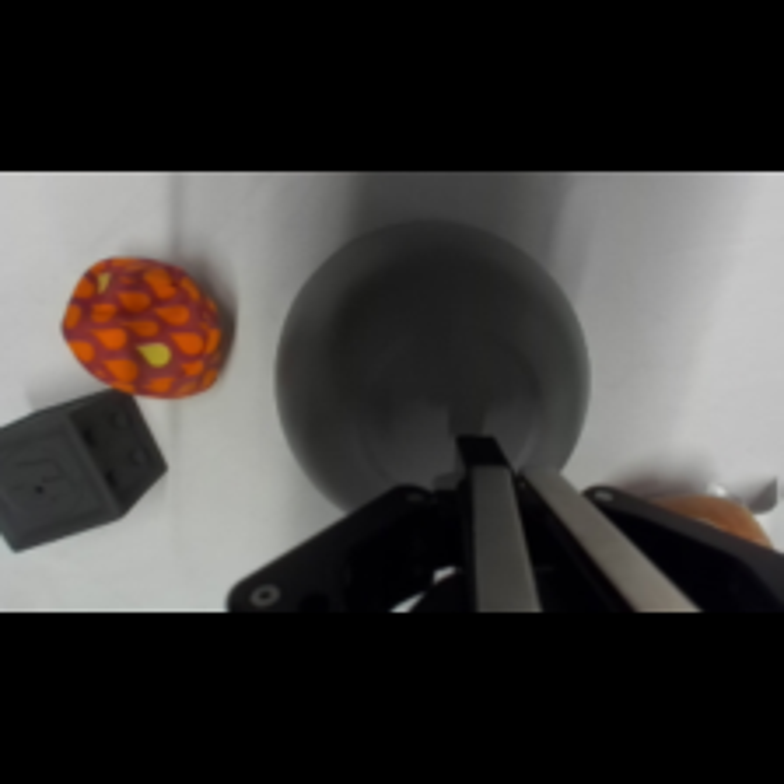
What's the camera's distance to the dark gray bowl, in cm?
Around 18.2 cm.
